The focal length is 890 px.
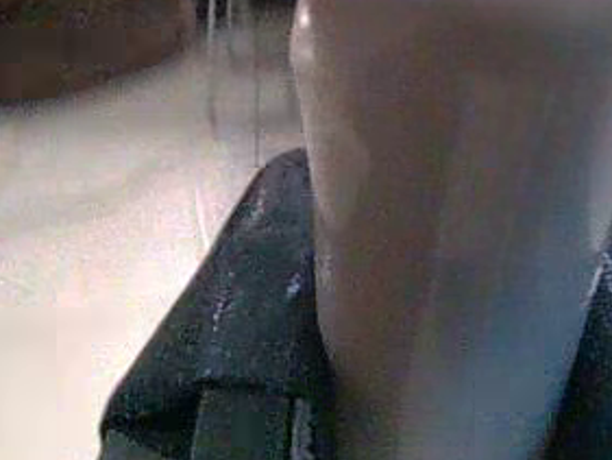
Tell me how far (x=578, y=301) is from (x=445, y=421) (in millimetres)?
13

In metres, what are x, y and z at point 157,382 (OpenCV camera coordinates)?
(-0.010, 0.011, 0.064)

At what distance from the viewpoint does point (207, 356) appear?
63 millimetres

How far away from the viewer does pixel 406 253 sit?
5.7cm

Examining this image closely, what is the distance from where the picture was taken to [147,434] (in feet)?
0.20

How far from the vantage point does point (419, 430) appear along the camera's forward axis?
0.07m

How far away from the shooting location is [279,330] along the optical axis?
0.07 meters

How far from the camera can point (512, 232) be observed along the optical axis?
5.5cm

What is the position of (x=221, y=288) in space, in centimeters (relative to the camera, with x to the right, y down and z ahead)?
(-0.6, 0.4, 6.8)

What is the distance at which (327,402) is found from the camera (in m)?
0.07

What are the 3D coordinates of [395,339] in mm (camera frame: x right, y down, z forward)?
(6, 7, 62)

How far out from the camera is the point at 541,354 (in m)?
0.06

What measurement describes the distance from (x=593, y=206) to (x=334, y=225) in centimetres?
1.7

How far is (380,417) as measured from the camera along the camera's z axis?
6.7cm
